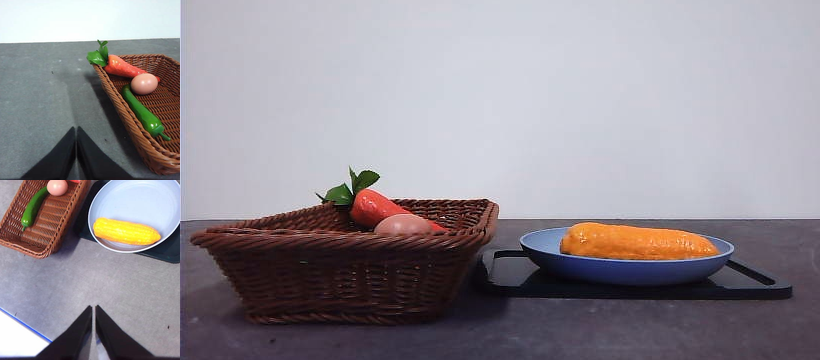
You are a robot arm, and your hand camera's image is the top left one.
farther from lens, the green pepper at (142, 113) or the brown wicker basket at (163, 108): the brown wicker basket
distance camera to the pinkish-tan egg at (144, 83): 0.35 m
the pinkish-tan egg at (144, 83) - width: 0.05 m
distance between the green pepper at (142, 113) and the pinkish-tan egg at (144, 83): 0.09 m
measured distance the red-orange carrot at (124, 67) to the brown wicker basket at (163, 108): 0.11 m
